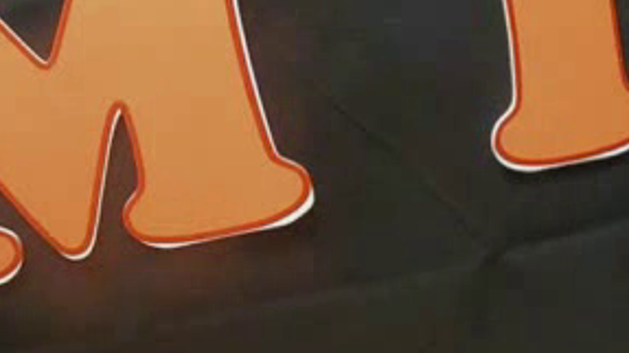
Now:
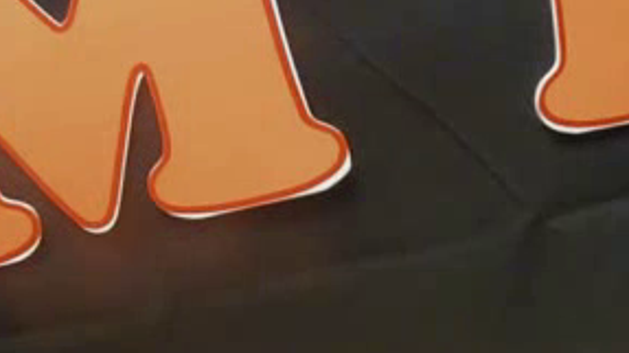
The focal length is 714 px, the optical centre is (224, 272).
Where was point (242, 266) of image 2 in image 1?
[213, 291]
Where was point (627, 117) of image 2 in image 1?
[581, 155]
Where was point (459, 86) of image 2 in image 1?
[419, 125]
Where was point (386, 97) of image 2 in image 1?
[350, 135]
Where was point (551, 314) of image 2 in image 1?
[507, 341]
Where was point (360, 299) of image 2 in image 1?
[323, 325]
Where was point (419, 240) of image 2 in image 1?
[380, 270]
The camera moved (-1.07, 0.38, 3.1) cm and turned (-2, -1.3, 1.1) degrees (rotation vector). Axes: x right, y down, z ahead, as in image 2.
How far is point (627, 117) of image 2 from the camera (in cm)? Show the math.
Match in image 1: (581, 155)
Lens distortion: too large to triangulate
Estimated depth ≈ 45.7 cm
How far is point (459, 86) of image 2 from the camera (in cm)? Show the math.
Match in image 1: (419, 125)
Lens distortion: too large to triangulate
Estimated depth ≈ 45.7 cm
